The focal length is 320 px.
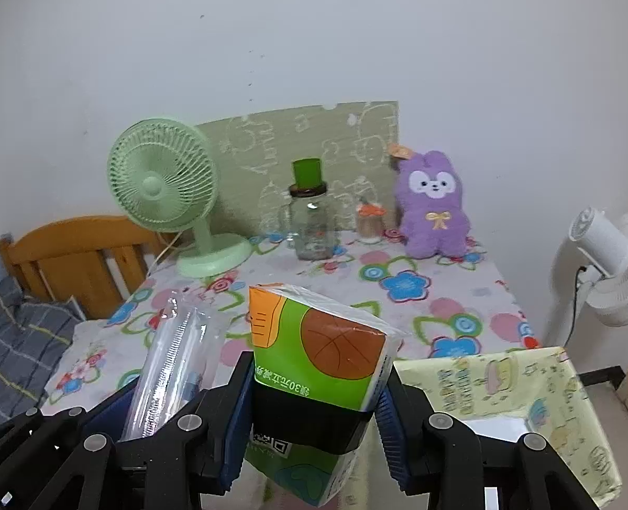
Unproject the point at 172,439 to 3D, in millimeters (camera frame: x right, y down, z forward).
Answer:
(-36, 46, 66)

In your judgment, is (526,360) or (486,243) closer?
(526,360)

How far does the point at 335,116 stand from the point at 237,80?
0.740 ft

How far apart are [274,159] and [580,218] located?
706 mm

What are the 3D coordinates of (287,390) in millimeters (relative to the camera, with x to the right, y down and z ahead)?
(-8, 42, 94)

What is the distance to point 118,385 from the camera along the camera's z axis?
0.369 metres

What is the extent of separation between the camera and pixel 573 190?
1.963 feet

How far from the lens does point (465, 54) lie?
51.7cm

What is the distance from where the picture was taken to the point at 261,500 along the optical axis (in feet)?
0.718

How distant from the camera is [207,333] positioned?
134 millimetres

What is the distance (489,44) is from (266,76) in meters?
0.477

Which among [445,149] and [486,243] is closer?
[445,149]

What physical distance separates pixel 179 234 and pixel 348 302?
510 mm

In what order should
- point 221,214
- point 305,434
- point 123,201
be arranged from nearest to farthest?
1. point 305,434
2. point 123,201
3. point 221,214

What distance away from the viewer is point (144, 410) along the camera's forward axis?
11.0 centimetres

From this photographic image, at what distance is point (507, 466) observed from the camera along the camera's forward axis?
57mm

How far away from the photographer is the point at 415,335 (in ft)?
1.322
